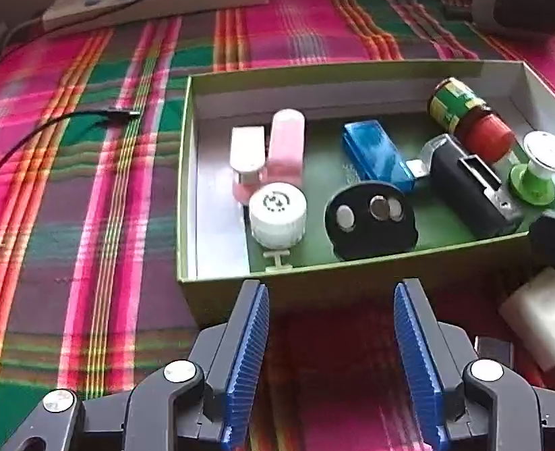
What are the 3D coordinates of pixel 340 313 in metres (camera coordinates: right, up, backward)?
(0.027, -0.039, -0.180)

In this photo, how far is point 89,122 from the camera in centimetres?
27.1

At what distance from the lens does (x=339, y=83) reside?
0.836ft

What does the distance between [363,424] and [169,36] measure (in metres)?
0.36

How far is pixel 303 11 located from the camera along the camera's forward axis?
1.267 ft

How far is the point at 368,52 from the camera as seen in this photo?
32.3 cm

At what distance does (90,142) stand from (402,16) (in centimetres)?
33.0

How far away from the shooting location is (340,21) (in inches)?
14.58

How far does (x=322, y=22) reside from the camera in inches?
14.44

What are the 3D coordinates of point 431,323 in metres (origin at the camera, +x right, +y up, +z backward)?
(0.037, -0.024, -0.095)

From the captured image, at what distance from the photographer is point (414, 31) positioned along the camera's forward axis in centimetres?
36.1

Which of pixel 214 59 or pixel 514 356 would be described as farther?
pixel 214 59

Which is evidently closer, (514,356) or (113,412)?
(113,412)

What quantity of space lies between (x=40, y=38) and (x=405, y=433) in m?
0.49

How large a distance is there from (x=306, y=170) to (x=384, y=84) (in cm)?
8.6

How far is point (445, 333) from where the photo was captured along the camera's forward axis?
9.0 cm

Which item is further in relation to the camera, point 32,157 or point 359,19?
point 359,19
